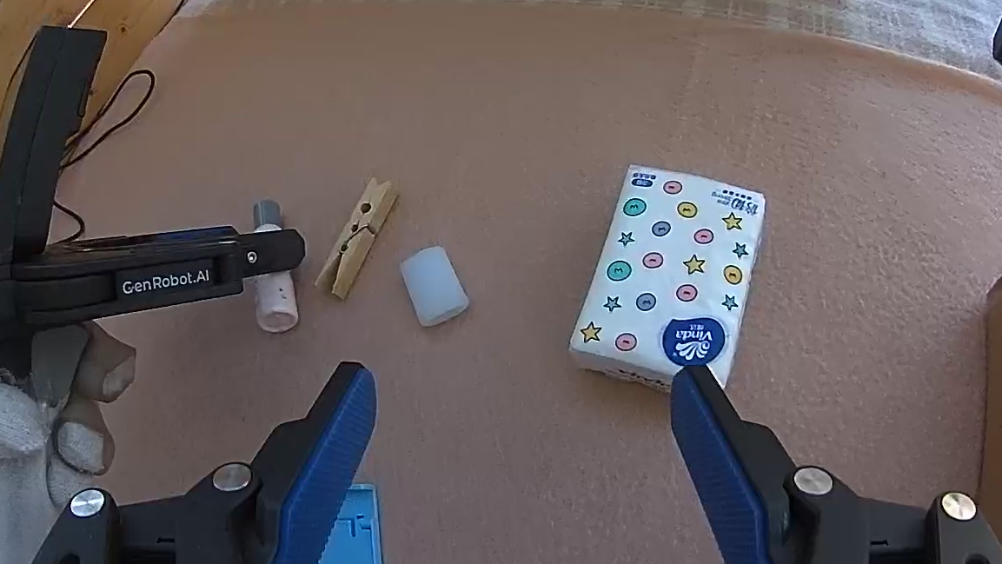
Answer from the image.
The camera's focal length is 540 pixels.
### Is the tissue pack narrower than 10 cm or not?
Yep

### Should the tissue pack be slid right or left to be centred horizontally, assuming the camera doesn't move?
left

